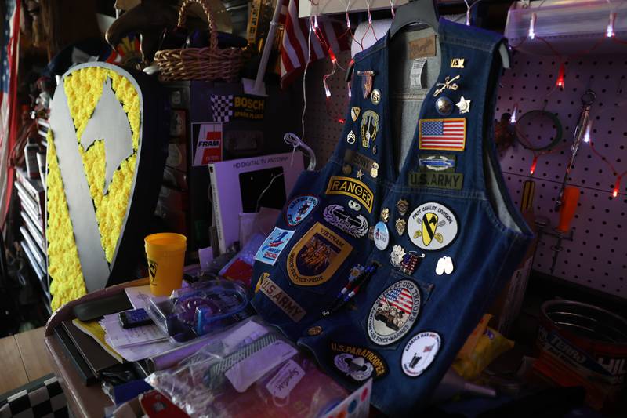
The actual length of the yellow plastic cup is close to 136 mm.
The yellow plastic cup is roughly 77 mm across.
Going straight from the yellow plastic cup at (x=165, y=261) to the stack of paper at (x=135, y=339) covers 196 mm.
